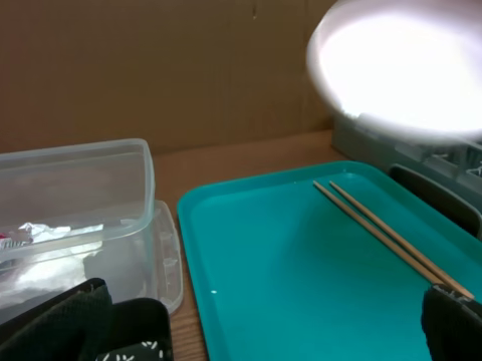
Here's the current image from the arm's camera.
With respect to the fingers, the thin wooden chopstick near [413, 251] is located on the right.
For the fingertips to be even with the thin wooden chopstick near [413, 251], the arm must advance 8.5 in.
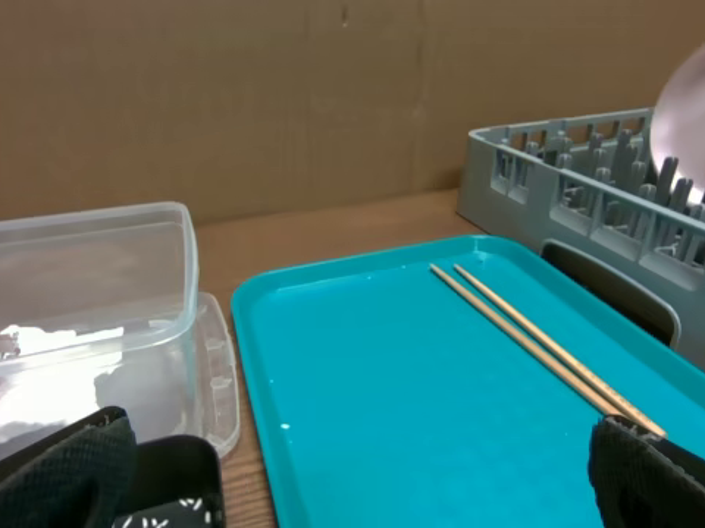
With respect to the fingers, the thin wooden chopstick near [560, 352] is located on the right.
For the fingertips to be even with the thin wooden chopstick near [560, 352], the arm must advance 9.0 in.
